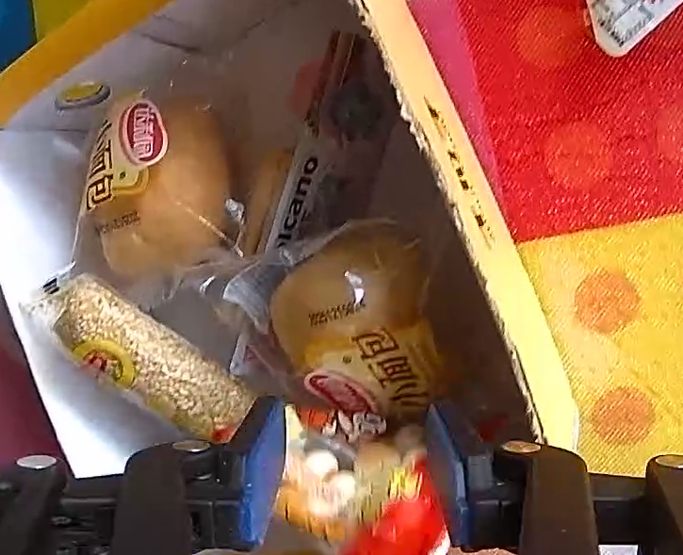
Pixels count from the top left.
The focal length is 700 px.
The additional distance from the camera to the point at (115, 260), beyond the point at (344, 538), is 4.6 cm.
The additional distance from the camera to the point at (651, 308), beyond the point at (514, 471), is 12.7 cm.
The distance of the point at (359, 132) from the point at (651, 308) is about 11.7 cm.
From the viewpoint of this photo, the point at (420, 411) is 21.1 cm away.
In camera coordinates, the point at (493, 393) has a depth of 20.7 cm.
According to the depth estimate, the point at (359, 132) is 23.0 cm from the camera.
